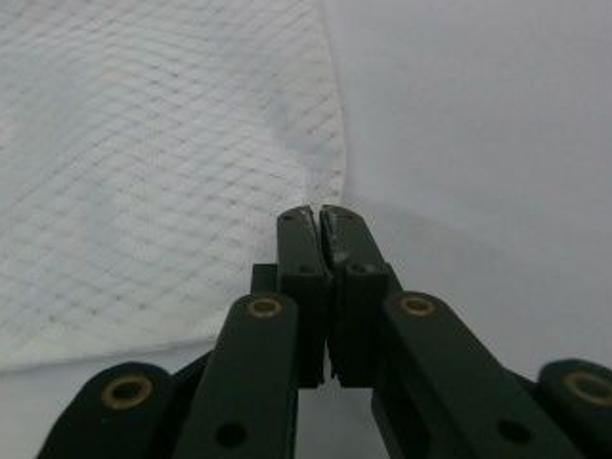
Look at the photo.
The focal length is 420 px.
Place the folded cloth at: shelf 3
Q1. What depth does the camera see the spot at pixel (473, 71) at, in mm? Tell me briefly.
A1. About 134 millimetres from the camera.

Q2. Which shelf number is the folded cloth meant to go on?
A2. The folded cloth is meant to go on shelf 3.

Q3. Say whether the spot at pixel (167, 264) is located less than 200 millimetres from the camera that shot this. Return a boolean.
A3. True

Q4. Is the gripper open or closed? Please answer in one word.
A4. Closed

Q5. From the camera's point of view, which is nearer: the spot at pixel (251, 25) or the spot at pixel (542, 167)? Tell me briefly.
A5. Going with the spot at pixel (542, 167).

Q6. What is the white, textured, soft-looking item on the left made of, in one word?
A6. Fabric

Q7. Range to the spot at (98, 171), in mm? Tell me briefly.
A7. Approximately 142 millimetres.

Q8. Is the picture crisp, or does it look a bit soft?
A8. The picture looks a bit soft, with fine details slightly blurred.

